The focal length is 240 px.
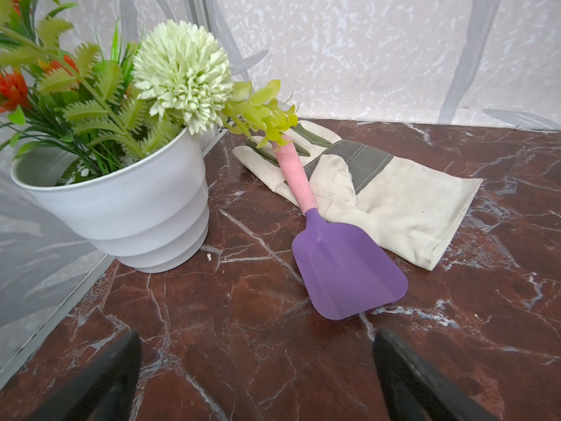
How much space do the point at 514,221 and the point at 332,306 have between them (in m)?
0.197

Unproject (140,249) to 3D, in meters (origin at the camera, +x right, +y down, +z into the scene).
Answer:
(-0.112, 0.029, 0.179)

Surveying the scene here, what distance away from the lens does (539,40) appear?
0.320m

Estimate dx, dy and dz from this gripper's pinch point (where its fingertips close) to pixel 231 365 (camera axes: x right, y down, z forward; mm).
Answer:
(-25, 52, 71)

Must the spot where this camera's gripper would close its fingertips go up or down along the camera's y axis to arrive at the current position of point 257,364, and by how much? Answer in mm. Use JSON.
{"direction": "down", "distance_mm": 50}

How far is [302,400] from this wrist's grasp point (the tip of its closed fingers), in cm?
8.7

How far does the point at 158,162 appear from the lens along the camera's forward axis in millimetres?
142

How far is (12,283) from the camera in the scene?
0.683 ft

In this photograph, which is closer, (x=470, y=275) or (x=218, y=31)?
(x=470, y=275)

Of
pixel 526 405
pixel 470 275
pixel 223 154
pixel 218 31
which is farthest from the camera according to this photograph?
pixel 218 31

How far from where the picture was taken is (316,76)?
0.409 m

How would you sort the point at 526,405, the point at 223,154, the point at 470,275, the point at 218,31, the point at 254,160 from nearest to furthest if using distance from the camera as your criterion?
the point at 526,405 → the point at 470,275 → the point at 254,160 → the point at 223,154 → the point at 218,31

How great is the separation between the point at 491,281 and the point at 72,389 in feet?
0.856

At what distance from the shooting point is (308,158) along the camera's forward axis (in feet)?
1.018

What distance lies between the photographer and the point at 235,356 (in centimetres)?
16.9

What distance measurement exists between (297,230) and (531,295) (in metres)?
0.179

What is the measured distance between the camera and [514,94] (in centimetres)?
35.9

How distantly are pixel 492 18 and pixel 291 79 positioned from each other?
262 mm

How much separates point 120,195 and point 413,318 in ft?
0.712

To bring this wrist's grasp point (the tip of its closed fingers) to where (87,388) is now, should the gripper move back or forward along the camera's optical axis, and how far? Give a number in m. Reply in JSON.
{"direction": "back", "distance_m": 0.032}

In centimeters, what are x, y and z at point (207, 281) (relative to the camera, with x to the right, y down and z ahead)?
(-6.7, 6.0, 21.0)

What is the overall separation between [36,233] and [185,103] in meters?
0.229

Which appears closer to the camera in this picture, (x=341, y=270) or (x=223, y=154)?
(x=341, y=270)

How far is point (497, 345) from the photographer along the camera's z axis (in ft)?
0.559

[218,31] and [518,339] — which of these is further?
[218,31]

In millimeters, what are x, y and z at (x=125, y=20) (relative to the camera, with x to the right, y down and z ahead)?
(-196, -224, 279)

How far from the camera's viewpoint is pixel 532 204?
0.828ft
